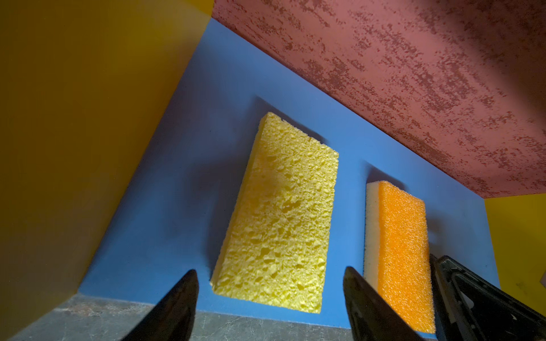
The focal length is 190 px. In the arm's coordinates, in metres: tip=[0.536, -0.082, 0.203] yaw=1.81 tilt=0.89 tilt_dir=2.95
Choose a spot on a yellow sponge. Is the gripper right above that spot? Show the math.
Yellow sponge: at (281, 212)
Spot straight below the gripper: (251, 269)
Offset right in the image ≈ 0.021 m
Offset up in the image ≈ 0.033 m
Image right, in the arm's axes = (cos(yaw), sin(yaw)) = (cos(1.81), sin(1.81)) = (-0.237, 0.972)
Image up, in the arm's axes = (-sin(yaw), cos(yaw)) = (-0.972, -0.237)
Move = offset right × image right + offset up × image up = 0.021 × (-0.237, 0.972) + 0.033 × (-0.972, -0.237) = (-0.037, 0.013) m
Goal = tip + move = (0.536, -0.082) + (-0.037, 0.013) = (0.499, -0.069) m
Distance to move = √((-0.037)² + 0.013²) = 0.039 m
Lined up (within 0.02 m)? 0.039 ≥ 0.02, so no
